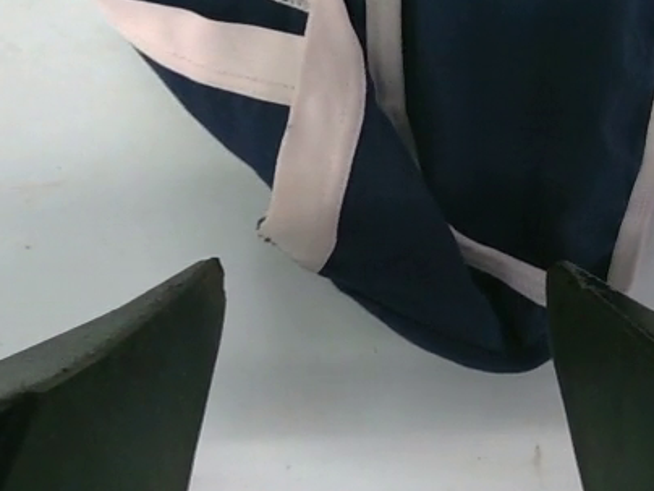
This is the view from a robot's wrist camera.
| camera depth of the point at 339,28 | 0.146 meters |
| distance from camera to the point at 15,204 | 0.182 meters |
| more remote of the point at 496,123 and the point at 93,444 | the point at 496,123 |
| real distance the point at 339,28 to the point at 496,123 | 0.046 meters |
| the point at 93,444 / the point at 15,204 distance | 0.112 meters |
